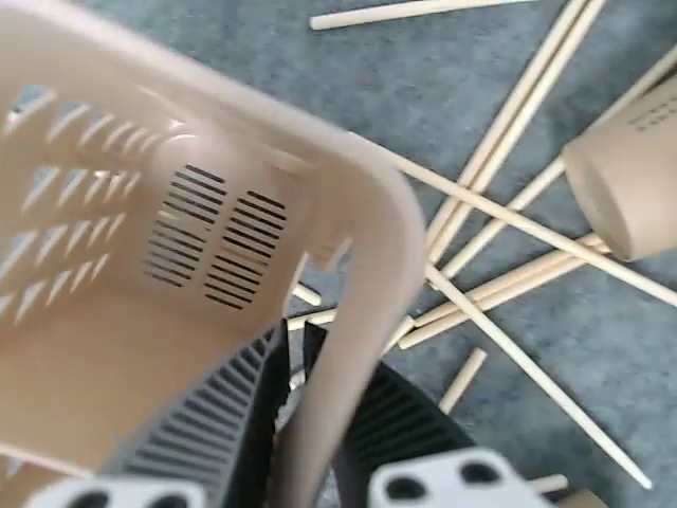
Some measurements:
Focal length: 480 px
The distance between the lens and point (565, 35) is 20.4 cm.
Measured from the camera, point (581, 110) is 21.3 cm away.
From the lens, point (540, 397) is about 23.6 cm away.
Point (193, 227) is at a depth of 25.4 cm.
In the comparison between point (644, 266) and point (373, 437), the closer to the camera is point (373, 437).
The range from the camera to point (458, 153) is 22.1 cm.
